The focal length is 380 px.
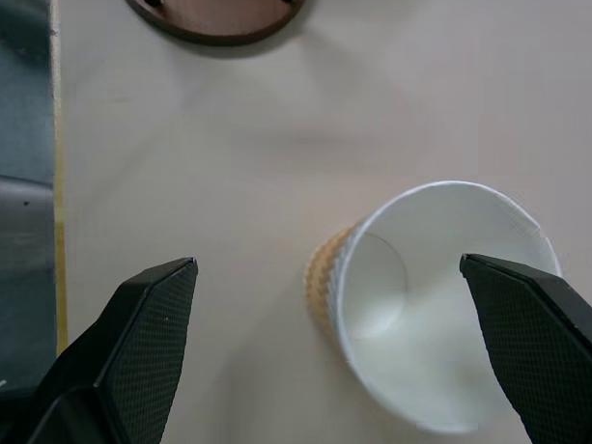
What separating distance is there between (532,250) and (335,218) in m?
0.090

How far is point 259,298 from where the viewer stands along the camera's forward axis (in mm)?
183

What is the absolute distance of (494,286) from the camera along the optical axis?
0.088m

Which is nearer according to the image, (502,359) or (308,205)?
(502,359)

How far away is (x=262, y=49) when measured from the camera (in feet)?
0.647

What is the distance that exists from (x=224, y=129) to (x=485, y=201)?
0.410 feet

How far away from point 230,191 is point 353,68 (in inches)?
3.83

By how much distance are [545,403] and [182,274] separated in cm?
7.9

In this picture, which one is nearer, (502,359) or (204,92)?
(502,359)

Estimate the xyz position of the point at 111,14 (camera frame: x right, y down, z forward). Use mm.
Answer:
(-90, -101, 181)

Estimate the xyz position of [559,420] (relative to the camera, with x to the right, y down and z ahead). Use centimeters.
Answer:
(4.6, 3.5, 6.7)

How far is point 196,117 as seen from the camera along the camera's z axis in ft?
0.612

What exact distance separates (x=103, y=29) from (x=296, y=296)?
16.0 centimetres

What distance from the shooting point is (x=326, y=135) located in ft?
0.661

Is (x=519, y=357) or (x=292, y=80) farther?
(x=292, y=80)

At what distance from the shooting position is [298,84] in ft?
0.657

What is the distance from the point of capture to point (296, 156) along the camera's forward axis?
0.196 m

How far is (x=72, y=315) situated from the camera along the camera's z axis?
166 millimetres

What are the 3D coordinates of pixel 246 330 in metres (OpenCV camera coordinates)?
(-0.023, 0.051, 0.179)

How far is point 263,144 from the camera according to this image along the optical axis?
19.3 cm

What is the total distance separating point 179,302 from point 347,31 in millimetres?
183
